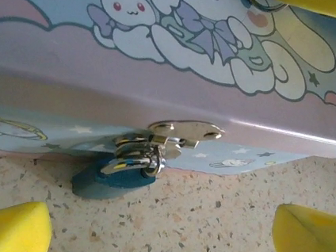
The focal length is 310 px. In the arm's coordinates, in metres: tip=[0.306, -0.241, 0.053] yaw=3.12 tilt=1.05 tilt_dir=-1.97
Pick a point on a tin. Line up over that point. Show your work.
Tin: at (23, 51)
Where the gripper would land: (106, 229)
Error right in the image ≈ -0.049 m
Error up in the image ≈ 0.021 m
Image right, in the arm's axes = (cos(yaw), sin(yaw)) = (cos(3.12), sin(3.12)) = (-1.000, 0.022)
Image up, in the arm's axes = (-sin(yaw), cos(yaw)) = (-0.022, -1.000)
Move = error right × image right + error up × image up = -0.049 × (-1.000, 0.022) + 0.021 × (-0.022, -1.000) = (0.049, -0.022) m
Target = tip + move = (0.306, -0.241) + (0.049, -0.022) = (0.355, -0.263) m
Distance to move = √(0.049² + (-0.022)²) = 0.054 m
Lined up before moving (within 0.02 m)? 0.054 ≥ 0.02, so no
